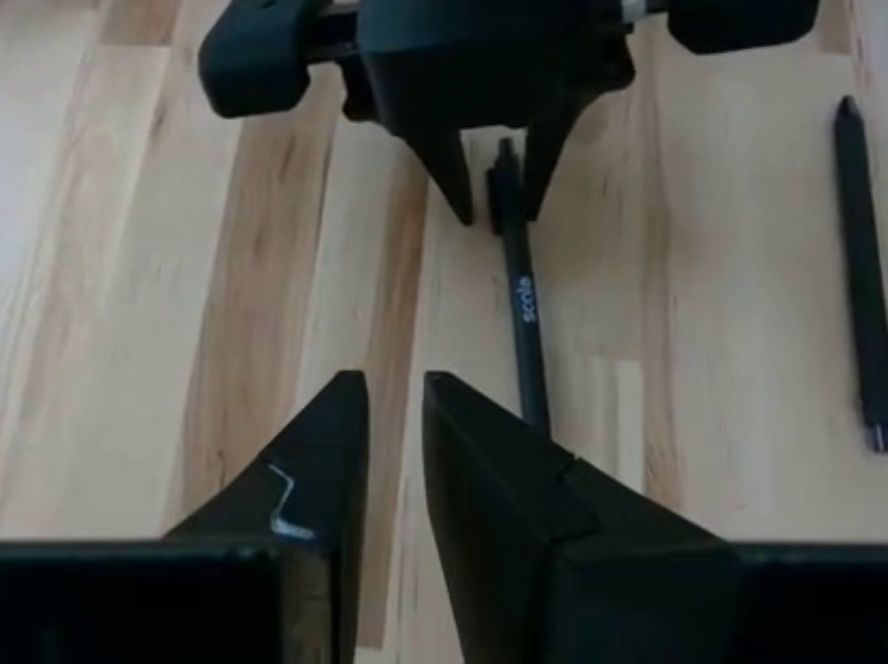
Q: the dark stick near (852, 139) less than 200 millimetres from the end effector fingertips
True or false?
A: False.
